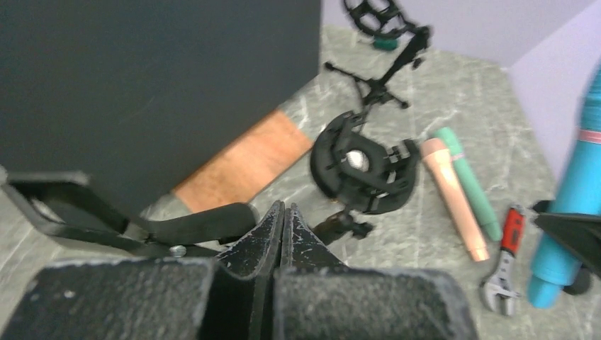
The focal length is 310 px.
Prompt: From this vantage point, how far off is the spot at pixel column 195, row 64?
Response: 0.334 metres

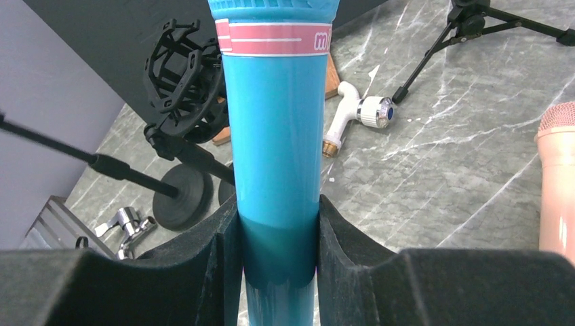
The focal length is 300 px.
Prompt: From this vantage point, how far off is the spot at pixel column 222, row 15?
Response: 0.082 metres

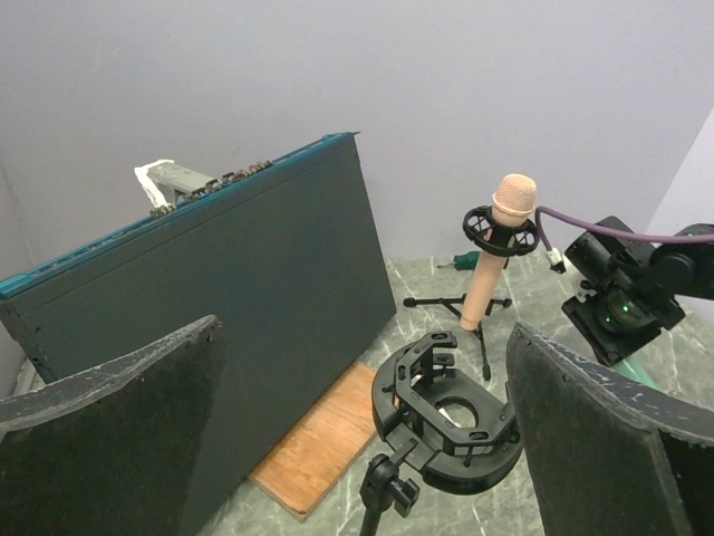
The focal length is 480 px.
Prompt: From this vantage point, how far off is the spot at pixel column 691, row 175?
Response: 0.933 metres

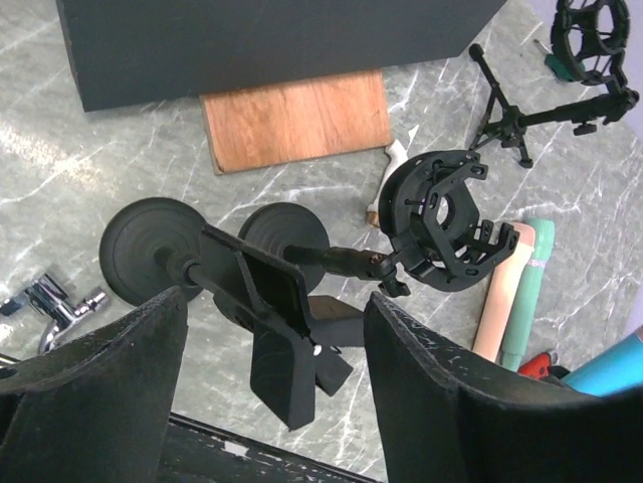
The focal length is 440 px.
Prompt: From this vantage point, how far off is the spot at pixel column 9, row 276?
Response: 0.356 metres

